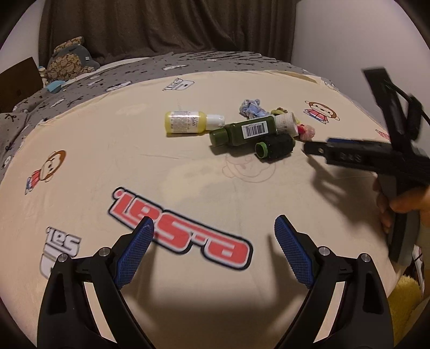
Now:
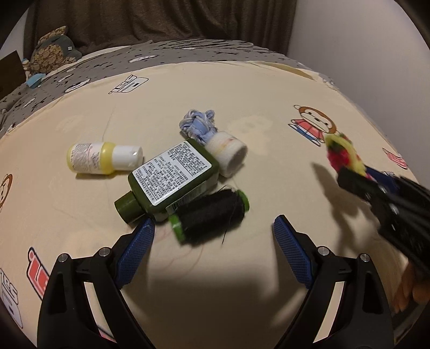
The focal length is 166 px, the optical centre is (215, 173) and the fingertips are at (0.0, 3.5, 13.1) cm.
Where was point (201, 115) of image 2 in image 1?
[253, 102]
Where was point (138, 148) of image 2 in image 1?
[223, 116]
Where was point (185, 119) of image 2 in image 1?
[242, 105]
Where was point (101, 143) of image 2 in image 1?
[196, 111]
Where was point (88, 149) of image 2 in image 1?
[187, 114]
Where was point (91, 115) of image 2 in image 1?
[157, 103]
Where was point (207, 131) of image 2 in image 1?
[258, 111]
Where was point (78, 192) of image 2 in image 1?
[174, 143]
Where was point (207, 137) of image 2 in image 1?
[260, 114]
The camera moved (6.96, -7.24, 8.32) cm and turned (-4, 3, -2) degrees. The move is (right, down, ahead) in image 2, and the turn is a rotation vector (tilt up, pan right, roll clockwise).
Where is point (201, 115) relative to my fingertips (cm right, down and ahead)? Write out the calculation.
Match in image 1: (253, 102)
Lens distortion: too large to triangulate
Estimated depth ≈ 15.9 cm
Right of the camera ≈ -1.4 cm
Down from the camera ≈ -5.7 cm
Offset = (right, down, depth) - fingertips = (-1.4, -5.7, 15.9) - (0.0, 3.5, 13.1) = (-1.4, -9.2, 2.8) cm
Is that point where the fingertips would close? no
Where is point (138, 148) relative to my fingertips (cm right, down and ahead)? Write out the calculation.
Match in image 1: (223, 116)
Lens distortion: too large to triangulate
Estimated depth ≈ 13.3 cm
Right of the camera ≈ -6.8 cm
Down from the camera ≈ -2.1 cm
Offset = (right, down, depth) - fingertips = (-6.8, -2.1, 13.3) - (0.0, 3.5, 13.1) = (-6.8, -5.6, 0.2) cm
Is that point where the fingertips would close? no
